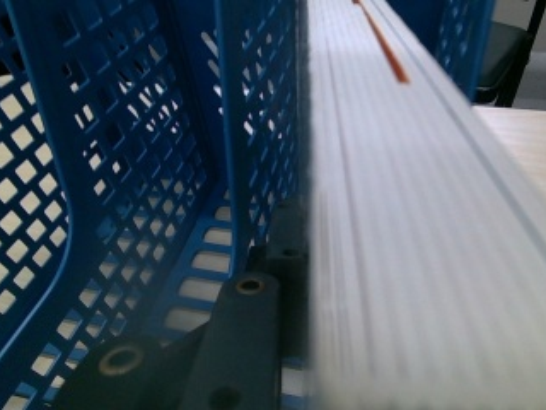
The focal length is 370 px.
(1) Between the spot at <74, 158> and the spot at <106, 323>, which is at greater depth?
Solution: The spot at <106, 323>.
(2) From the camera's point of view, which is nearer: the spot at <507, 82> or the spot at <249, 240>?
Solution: The spot at <249, 240>.
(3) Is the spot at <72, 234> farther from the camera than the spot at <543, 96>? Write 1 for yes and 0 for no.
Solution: 0
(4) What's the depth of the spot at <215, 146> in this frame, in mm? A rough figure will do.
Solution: About 313 mm.
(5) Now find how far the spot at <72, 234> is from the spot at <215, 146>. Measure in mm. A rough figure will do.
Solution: About 153 mm.
